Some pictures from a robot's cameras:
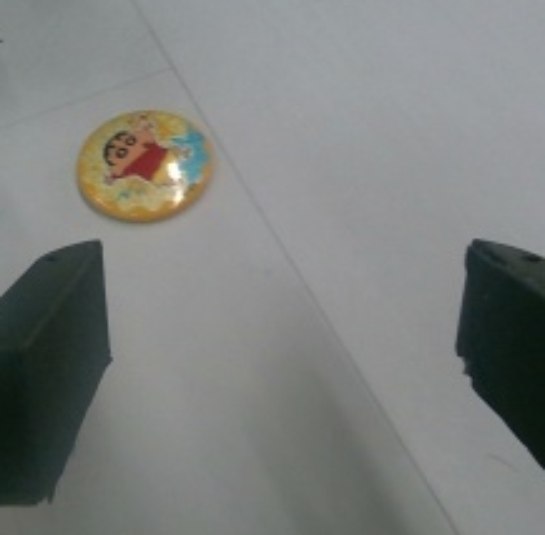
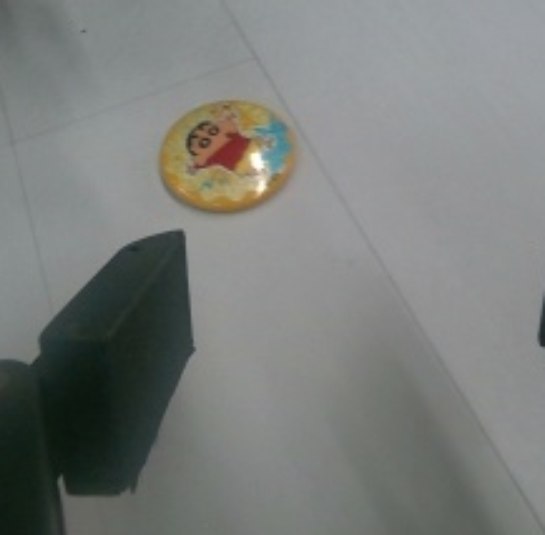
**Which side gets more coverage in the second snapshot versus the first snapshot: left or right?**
left

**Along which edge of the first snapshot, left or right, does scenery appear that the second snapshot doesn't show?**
right

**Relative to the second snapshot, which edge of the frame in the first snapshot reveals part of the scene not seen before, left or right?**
right

